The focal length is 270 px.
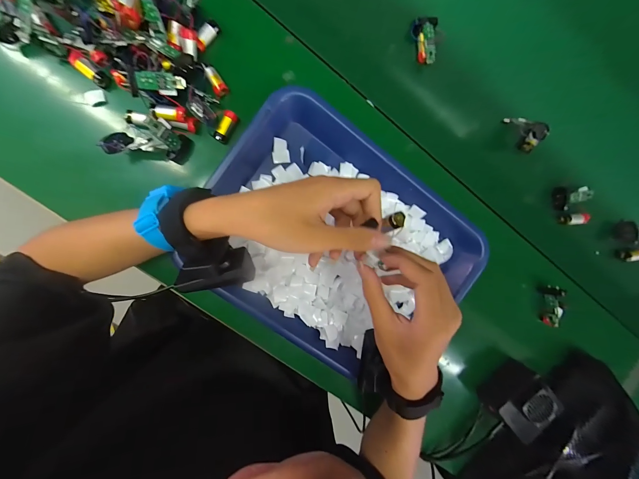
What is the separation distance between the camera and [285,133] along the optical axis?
1.106 feet

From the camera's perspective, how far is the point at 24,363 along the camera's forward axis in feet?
0.594

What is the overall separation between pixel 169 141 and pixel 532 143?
459mm

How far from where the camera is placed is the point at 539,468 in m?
0.364

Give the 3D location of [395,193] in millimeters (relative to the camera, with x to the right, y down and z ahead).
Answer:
(100, -60, 356)

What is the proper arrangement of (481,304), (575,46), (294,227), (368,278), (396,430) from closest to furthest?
1. (294,227)
2. (368,278)
3. (396,430)
4. (575,46)
5. (481,304)

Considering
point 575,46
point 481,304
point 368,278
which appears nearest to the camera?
point 368,278

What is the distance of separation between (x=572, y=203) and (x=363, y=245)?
0.366 metres

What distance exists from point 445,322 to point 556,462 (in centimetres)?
32.5

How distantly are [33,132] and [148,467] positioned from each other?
1.383ft

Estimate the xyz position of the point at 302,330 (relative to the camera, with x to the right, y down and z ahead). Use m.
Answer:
(-0.021, 0.114, 0.342)

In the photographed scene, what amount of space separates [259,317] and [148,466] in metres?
0.179

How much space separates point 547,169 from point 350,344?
0.393 meters

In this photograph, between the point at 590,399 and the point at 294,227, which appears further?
the point at 590,399

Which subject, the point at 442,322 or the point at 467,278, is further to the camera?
the point at 467,278

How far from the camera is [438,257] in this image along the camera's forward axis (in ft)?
1.212

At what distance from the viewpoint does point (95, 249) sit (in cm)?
25.8

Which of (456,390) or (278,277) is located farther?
(456,390)

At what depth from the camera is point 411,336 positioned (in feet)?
0.755

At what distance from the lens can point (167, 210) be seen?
0.217 metres

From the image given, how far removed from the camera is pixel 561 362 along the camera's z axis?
40.4cm

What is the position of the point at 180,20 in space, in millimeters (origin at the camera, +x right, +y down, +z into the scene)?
(-148, -235, 291)

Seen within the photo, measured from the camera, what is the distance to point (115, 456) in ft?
0.855
